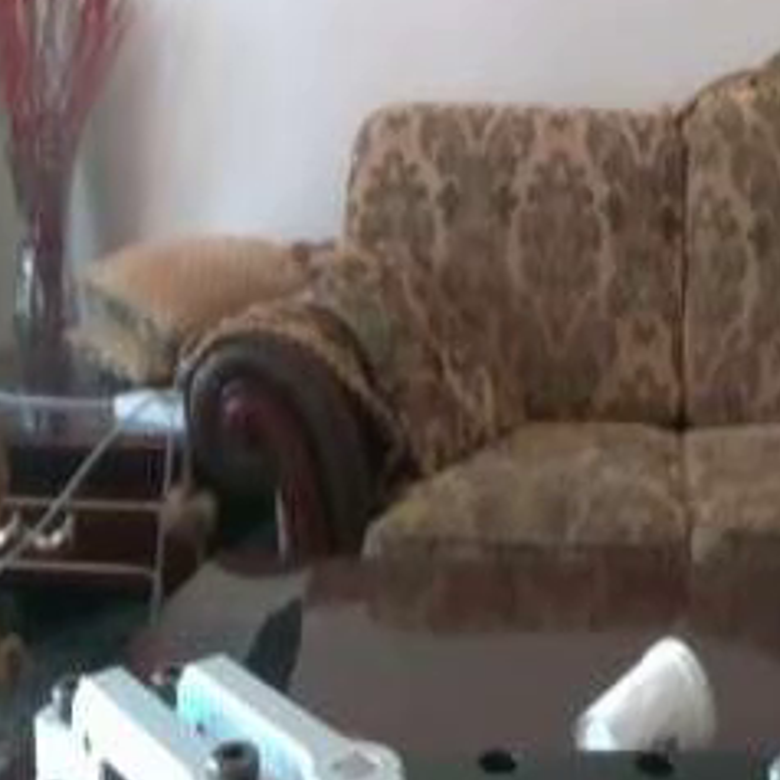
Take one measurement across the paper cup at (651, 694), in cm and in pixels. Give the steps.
Actual span ≈ 8.8 cm
Opposite edges: (601, 694), (712, 694)
Span in the image = 712 - 601 = 111 px
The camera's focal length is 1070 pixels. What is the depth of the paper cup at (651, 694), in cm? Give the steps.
Depth = focal length · actual span / span in the image = 1070 · 8.8 / 111 = 84.8 cm
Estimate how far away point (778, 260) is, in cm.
225.7
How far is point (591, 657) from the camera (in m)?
1.08
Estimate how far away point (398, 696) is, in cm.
101.1
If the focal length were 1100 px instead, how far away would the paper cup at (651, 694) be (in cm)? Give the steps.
Depth = focal length · actual span / span in the image = 1100 · 8.8 / 111 = 87.2 cm
